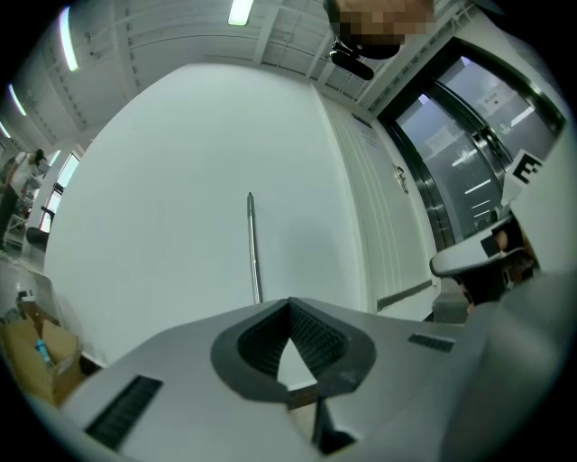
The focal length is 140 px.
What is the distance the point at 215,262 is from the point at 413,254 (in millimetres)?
1190

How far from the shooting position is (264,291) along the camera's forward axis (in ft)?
1.174

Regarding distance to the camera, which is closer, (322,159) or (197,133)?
(197,133)

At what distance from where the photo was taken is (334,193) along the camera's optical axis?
58.6cm

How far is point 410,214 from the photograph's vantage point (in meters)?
0.950

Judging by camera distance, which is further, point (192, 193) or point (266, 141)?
point (266, 141)

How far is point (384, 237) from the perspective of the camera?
68.3 centimetres

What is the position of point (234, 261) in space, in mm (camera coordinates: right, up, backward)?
(-149, -85, -358)

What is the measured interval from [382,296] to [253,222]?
2.213 ft

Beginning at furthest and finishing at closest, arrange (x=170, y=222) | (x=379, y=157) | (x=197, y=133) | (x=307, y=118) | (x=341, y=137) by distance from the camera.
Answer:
(x=379, y=157), (x=341, y=137), (x=307, y=118), (x=197, y=133), (x=170, y=222)

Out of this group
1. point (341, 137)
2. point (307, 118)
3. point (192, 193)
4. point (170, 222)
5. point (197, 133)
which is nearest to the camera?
point (170, 222)

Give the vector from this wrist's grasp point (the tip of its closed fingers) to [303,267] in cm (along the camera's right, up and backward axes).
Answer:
(3.9, -6.4, -31.3)

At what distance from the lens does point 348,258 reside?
49.9 centimetres

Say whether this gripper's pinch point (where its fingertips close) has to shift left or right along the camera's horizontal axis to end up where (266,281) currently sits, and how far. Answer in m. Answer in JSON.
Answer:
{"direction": "left", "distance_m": 0.071}

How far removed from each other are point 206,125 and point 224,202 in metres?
0.431

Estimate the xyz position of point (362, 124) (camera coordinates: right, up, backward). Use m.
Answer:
(0.898, 1.293, -1.275)

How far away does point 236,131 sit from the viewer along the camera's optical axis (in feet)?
1.685

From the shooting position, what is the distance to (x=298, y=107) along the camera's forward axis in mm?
791

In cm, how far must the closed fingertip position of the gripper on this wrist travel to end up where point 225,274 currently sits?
29.6

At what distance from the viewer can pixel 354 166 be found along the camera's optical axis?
801mm

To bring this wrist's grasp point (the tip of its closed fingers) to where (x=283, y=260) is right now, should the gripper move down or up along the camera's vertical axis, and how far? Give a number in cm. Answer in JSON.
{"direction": "down", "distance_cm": 3.7}

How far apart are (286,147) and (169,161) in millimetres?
490

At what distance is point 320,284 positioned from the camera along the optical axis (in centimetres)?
42.5

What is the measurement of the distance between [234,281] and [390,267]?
30.04 inches

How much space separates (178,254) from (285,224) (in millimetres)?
333

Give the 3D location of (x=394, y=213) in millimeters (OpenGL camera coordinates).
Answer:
(756, 124, -826)

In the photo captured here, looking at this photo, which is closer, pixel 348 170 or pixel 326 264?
pixel 326 264
